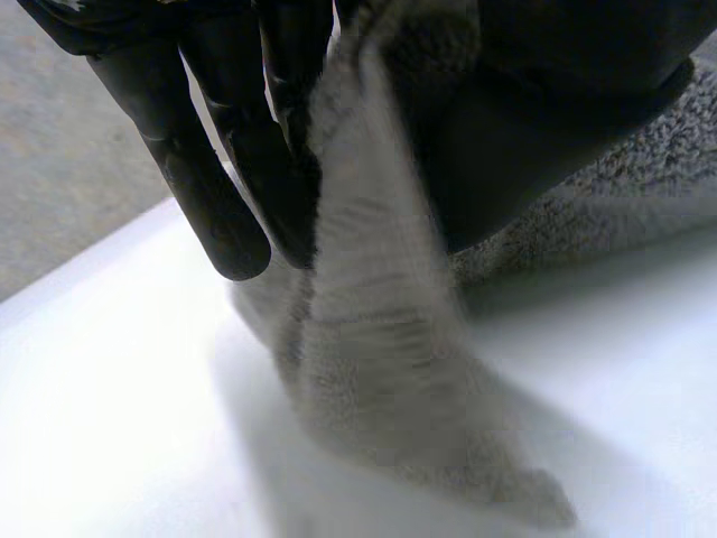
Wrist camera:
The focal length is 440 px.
Operator: Estimate depth: point (36, 36). Report lengths in centimeters. Tell me briefly.
Robot: The distance between the lens and point (36, 36) is 51.3 centimetres.
Operator: how far away is point (39, 229) from the camera in this shot
Report lengths in centimeters. Tell me briefly.
Robot: The z-distance from the camera to point (39, 229) is 56.6 centimetres.
Operator: Say how far point (35, 297) is from point (36, 36). Report lengths in centimeters. Tell me briefly.
Robot: The segment joining point (35, 297) and point (36, 36) has a length of 30.7 centimetres.
Operator: how far away is point (57, 116) from the camera in this shot
Report lengths in centimeters. Tell me briefly.
Robot: From the viewpoint of this photo, point (57, 116) is 54.2 centimetres away.
Operator: what depth is point (54, 80) at
Report lengths in centimeters. Tell me briefly.
Robot: Point (54, 80) appears at a camera distance of 53.1 centimetres.
Operator: How far away does point (76, 187) sit from the point where this was shot? Report lengths in centimeters. Tell me briefly.
Robot: In camera coordinates, point (76, 187) has a depth of 57.3 centimetres.
Operator: Camera-to-point (26, 196) range? Report lengths in centimeters. Tell me briefly.
Robot: The depth of point (26, 196) is 54.9 centimetres.
Operator: Find the distance between point (35, 297) and the camera. Report lengths in centimeters. Tell me briefly.
Robot: Point (35, 297) sits 51.5 centimetres from the camera.
